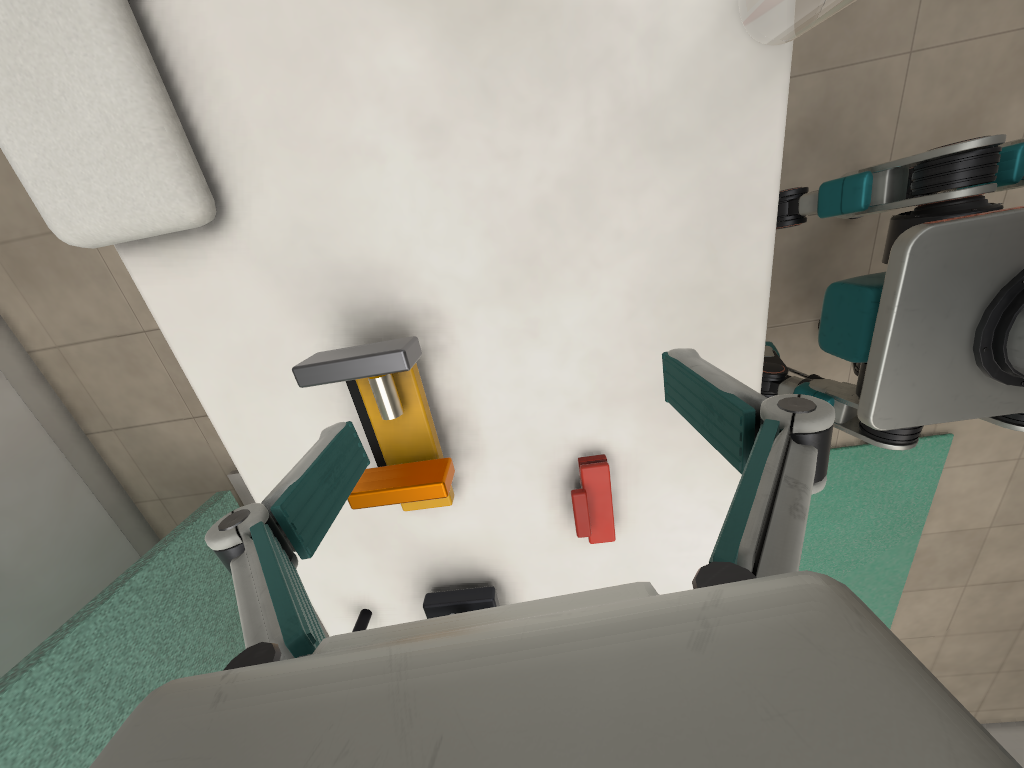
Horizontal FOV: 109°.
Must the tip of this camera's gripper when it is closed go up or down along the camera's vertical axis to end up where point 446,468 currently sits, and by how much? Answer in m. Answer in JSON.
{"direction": "down", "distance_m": 0.064}

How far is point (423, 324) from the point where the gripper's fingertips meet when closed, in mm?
197

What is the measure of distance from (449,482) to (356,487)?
83 mm

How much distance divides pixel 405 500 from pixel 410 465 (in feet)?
0.117

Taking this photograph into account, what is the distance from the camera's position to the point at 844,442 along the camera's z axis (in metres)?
1.214

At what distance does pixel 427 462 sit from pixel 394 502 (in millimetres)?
45

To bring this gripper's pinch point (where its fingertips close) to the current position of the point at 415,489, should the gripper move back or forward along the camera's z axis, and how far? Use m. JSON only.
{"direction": "forward", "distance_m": 0.144}

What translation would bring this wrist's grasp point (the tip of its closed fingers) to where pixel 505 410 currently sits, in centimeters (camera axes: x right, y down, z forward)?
(-0.5, 1.5, 20.0)

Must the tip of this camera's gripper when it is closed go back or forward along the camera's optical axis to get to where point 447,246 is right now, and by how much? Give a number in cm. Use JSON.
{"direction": "forward", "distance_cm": 14.1}

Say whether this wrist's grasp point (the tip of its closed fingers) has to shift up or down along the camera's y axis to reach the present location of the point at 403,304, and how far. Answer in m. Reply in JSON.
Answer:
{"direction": "up", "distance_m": 0.084}

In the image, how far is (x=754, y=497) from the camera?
8.0 centimetres

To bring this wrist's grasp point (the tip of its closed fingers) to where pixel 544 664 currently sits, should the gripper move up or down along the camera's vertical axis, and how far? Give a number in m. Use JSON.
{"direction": "down", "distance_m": 0.021}

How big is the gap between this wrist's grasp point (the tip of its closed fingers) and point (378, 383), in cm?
18.0

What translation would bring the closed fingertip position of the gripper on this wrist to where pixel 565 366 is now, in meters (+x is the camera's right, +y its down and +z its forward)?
(0.053, -0.029, 0.180)

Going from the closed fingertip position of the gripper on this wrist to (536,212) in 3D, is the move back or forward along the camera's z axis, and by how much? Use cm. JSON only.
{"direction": "forward", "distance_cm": 12.9}

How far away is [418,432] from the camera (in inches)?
13.88

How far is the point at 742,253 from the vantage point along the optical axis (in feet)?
1.018

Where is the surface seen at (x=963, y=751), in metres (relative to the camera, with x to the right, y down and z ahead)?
(0.037, 0.030, 0.030)

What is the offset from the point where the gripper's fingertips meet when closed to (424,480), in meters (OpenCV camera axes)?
(-0.074, 0.072, 0.147)

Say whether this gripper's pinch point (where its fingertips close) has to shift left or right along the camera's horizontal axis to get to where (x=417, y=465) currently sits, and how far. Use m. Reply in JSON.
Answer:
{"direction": "left", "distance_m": 0.087}
